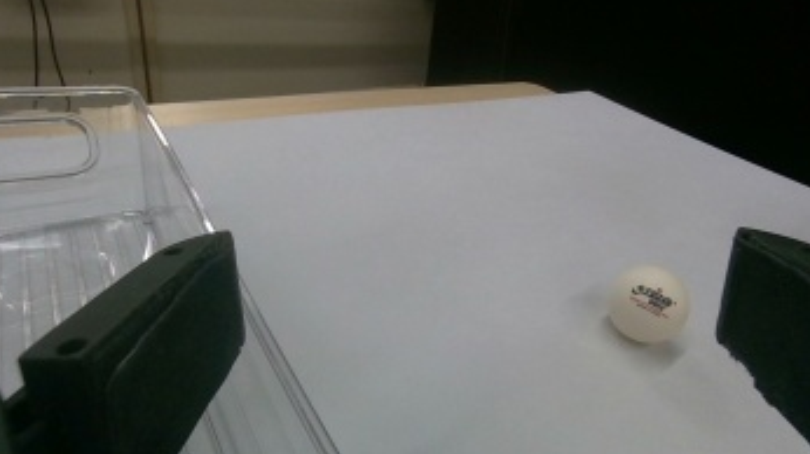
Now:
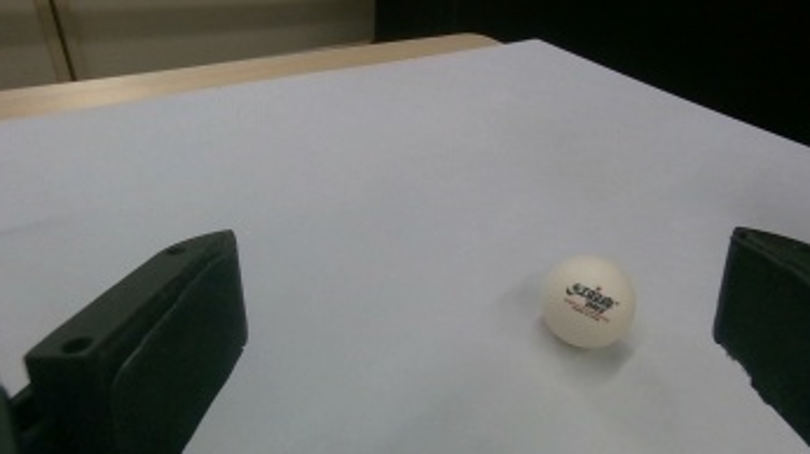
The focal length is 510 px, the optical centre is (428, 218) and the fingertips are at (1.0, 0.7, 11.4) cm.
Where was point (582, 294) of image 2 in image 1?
[646, 294]
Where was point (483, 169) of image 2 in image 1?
[546, 197]
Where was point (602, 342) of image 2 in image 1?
[661, 337]
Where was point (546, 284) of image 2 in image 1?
[611, 288]
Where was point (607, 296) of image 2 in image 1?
[667, 296]
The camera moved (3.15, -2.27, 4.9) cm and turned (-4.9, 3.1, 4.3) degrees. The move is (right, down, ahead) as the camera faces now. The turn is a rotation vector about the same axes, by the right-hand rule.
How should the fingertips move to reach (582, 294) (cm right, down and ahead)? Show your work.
Same point in image 1: (646, 294)
Lens distortion: small
Without the rotation = (646, 294) rotated by (4.9, -3.1, -4.3) degrees = (616, 234)
Parallax in y = 234 − 294 = -60 px
Pixels from centre = 234 − 218 = 16 px
Depth = (focal length × move down − pixels from centre × move ahead) ÷ parallax = (510 × (-2.27) − 16 × 4.9) ÷ (-60) = (-1157.7 − 78.4) ÷ (-60) = -1236.1 ÷ (-60) = 20.6 cm
Right of the camera = (x − centre x) × depth ÷ focal length = (582 − 428) × 20.6 ÷ 510 = 6.2 cm
Down from the camera = (y − centre y) × depth ÷ focal length = (294 − 218) × 20.6 ÷ 510 = 3.1 cm
From the fingertips = (right, down, depth) − fingertips = (6.2, 3.1, 20.6) − (1.0, 0.7, 11.4) = (5.2, 2.4, 9.2) cm
Between the fingers? no
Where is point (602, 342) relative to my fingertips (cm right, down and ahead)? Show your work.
Same point in image 1: (661, 337)
Lens distortion: small
Without the rotation = (661, 337) rotated by (4.9, -3.1, -4.3) degrees = (632, 274)
Parallax in y = 274 − 342 = -68 px
Pixels from centre = 274 − 218 = 56 px
Depth = (focal length × move down − pixels from centre × move ahead) ÷ parallax = (510 × (-2.27) − 56 × 4.9) ÷ (-68) = (-1157.7 − 274.4) ÷ (-68) = -1432.1 ÷ (-68) = 21.1 cm
Right of the camera = (x − centre x) × depth ÷ focal length = (602 − 428) × 21.1 ÷ 510 = 7.2 cm
Down from the camera = (y − centre y) × depth ÷ focal length = (342 − 218) × 21.1 ÷ 510 = 5.1 cm
From the fingertips = (right, down, depth) − fingertips = (7.2, 5.1, 21.1) − (1.0, 0.7, 11.4) = (6.2, 4.4, 9.7) cm
Between the fingers? no
